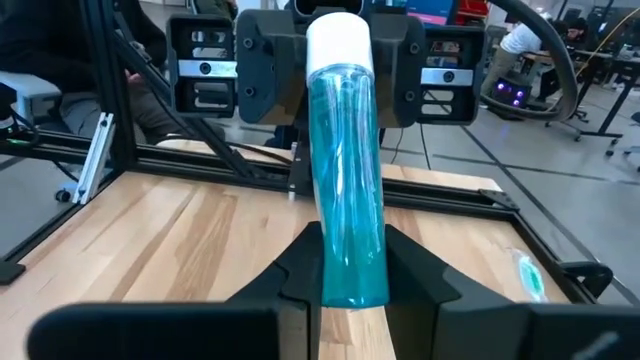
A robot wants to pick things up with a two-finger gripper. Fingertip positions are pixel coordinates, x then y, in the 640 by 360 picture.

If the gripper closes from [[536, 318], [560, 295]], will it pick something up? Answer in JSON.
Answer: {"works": false, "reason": "slips"}

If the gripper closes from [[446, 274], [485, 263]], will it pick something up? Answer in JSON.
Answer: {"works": false, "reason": "misses"}

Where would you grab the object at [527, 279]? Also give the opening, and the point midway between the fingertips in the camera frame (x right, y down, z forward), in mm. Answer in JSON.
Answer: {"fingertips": [[485, 265], [553, 320]], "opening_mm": 68, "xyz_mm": [179, 100, 292]}

